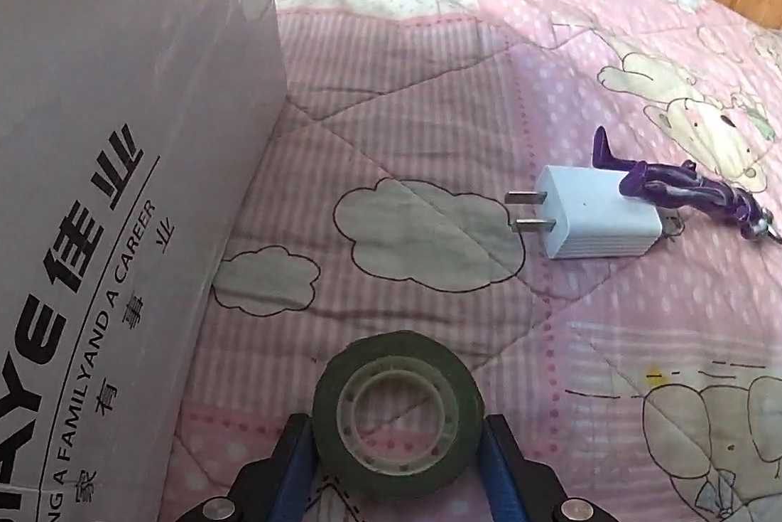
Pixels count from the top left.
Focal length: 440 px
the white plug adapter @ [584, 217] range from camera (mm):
135
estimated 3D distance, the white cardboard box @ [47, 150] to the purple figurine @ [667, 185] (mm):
179
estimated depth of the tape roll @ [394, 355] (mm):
124
